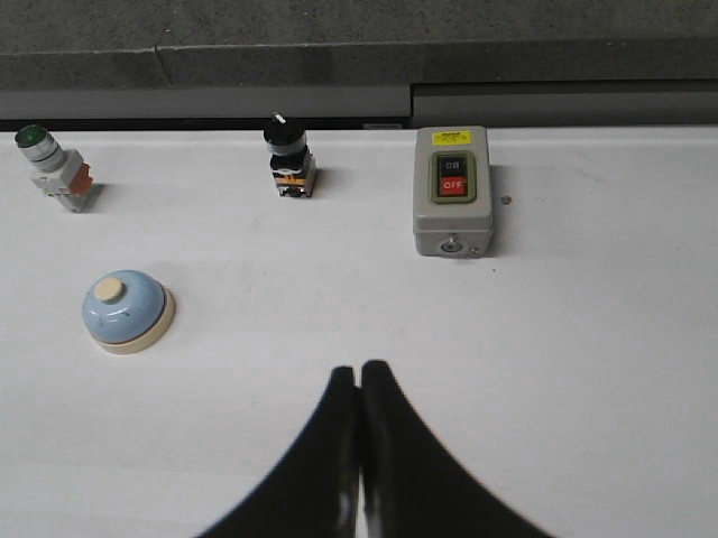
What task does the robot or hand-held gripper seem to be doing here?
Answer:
Probably reaching for or pressing switches and buttons
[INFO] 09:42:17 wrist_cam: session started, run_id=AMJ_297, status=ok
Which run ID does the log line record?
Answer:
The log line records the run ID AMJ_297.
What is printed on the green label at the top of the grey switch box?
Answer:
The label at the top of the grey switch box is yellow, not green.
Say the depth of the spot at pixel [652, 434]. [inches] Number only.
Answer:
13.4
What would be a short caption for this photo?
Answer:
Gripper above a white table with assorted switches and buttons
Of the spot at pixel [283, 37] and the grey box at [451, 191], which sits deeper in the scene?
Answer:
spot at pixel [283, 37]
